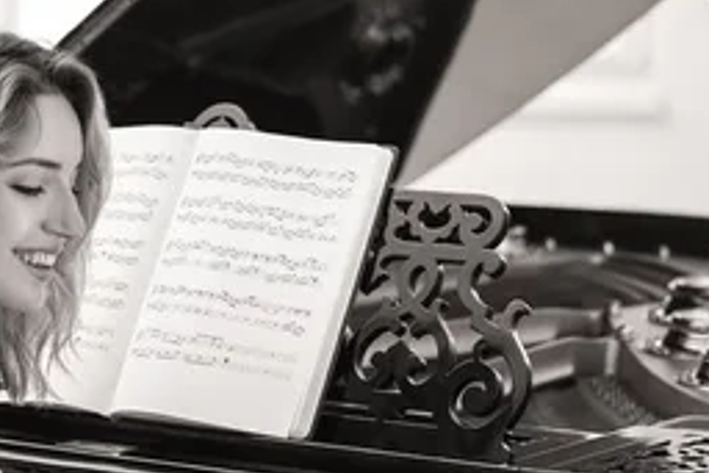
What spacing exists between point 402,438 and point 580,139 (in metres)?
9.52

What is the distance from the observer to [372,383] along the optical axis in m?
4.14

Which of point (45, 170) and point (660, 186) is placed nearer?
point (45, 170)

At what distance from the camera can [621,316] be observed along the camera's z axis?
22.1ft

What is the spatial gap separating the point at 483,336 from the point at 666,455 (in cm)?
22

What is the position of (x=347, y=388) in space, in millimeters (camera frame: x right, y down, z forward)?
(-7, 157, 4182)

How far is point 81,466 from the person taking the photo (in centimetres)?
437

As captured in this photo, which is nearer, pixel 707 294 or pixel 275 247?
pixel 275 247

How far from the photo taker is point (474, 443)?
157 inches

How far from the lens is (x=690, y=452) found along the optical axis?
407 cm

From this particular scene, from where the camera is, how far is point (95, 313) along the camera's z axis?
4517 mm

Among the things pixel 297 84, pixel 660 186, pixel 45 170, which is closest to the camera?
pixel 45 170

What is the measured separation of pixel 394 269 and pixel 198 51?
64.3 inches

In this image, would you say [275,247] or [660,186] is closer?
[275,247]

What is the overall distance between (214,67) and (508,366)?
1.88 metres

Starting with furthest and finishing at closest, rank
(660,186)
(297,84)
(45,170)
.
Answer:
(660,186) > (297,84) > (45,170)

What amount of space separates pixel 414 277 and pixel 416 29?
196 centimetres

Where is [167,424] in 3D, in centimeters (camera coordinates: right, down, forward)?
(-20, 20, 436)

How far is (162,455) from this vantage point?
4334 mm

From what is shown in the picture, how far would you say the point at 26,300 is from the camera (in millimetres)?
3866

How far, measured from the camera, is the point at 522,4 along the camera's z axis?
6.33 meters

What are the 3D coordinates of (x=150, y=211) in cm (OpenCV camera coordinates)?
(-23, -3, 458)

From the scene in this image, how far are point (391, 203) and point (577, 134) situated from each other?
940 cm
